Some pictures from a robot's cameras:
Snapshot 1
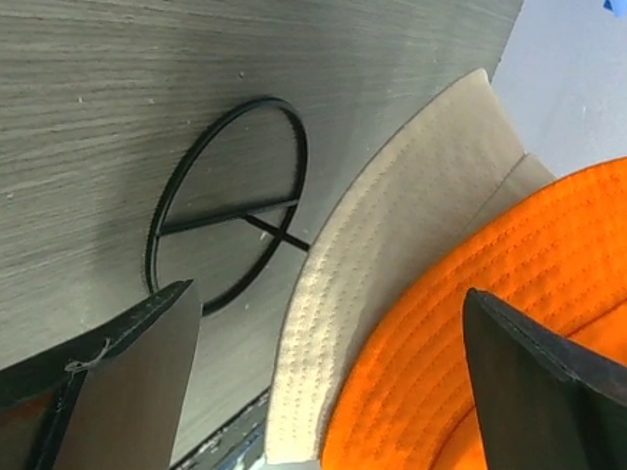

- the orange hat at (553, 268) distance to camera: 20.7 cm
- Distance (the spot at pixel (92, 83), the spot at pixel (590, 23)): 73.0 cm
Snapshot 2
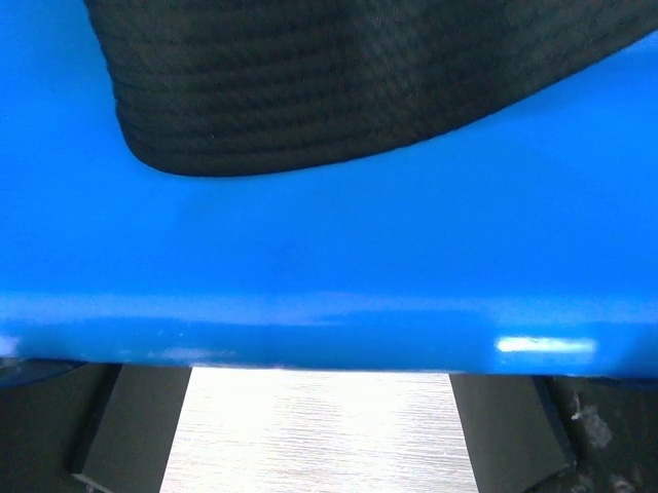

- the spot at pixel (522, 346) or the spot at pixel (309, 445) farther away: the spot at pixel (309, 445)
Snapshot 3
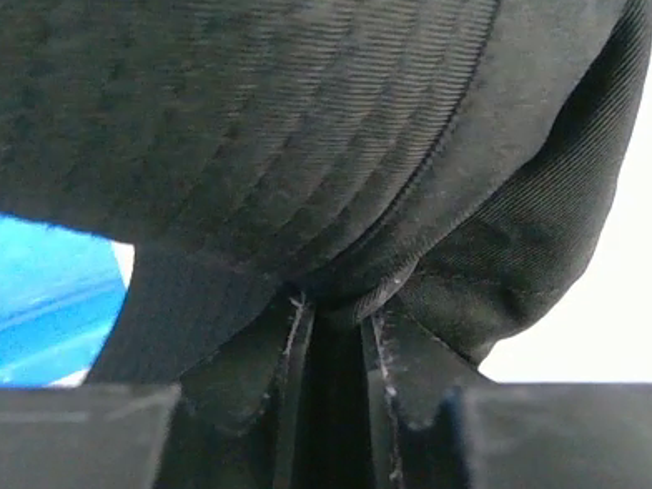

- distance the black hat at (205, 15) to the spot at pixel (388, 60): 2.3 cm
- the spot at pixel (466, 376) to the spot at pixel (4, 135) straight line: 6.4 cm
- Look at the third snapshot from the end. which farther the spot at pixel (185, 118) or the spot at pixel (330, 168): the spot at pixel (330, 168)
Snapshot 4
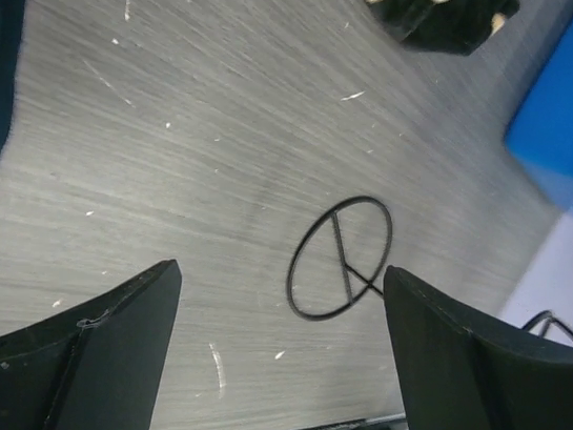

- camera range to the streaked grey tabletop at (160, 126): 25.7 cm
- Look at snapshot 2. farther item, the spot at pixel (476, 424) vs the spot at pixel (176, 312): the spot at pixel (476, 424)
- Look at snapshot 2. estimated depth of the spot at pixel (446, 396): 25.1 cm
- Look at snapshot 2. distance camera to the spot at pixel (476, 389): 11.1 cm
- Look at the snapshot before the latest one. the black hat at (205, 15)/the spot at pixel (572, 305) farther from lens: the spot at pixel (572, 305)
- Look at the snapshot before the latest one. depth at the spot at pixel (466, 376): 8.6 cm
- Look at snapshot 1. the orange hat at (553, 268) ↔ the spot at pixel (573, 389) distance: 13.8 cm
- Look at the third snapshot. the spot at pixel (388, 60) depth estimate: 8.0 cm
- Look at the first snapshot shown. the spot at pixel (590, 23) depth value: 73.4 cm
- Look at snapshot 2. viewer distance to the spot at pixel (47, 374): 6.9 cm
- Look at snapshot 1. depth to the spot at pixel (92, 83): 21.2 cm
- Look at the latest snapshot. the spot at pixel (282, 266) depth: 37.8 cm
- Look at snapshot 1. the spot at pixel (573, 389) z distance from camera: 8.0 cm
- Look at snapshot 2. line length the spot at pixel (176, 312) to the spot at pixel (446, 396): 21.6 cm
